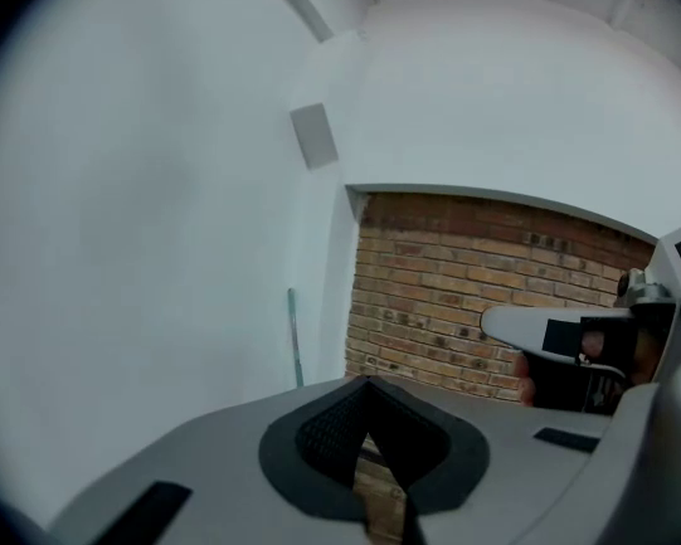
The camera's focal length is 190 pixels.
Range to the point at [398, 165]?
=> 60.5 cm or so.
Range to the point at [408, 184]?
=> 59.9 cm or so.
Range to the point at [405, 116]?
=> 58.0 cm or so.
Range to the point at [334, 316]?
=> 77.7 cm or so.
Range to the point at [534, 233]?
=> 49.1 cm or so.
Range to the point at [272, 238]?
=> 64.8 cm or so.
